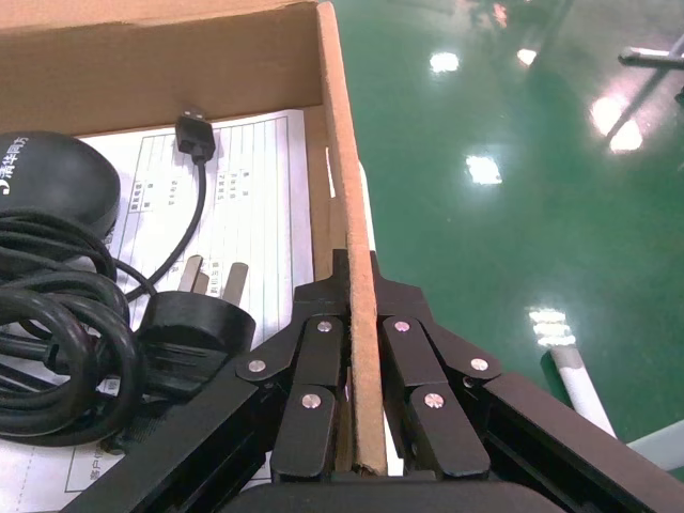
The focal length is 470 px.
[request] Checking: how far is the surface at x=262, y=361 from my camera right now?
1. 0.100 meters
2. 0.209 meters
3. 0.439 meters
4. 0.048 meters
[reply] 1. 0.100 meters
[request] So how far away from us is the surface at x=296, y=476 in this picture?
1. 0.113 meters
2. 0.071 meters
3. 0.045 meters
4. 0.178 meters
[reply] 2. 0.071 meters
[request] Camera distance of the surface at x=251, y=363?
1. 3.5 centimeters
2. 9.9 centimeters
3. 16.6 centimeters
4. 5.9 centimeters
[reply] 2. 9.9 centimeters
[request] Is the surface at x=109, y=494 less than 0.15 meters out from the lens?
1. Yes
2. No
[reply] 1. Yes
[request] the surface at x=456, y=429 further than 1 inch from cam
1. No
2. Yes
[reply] 2. Yes
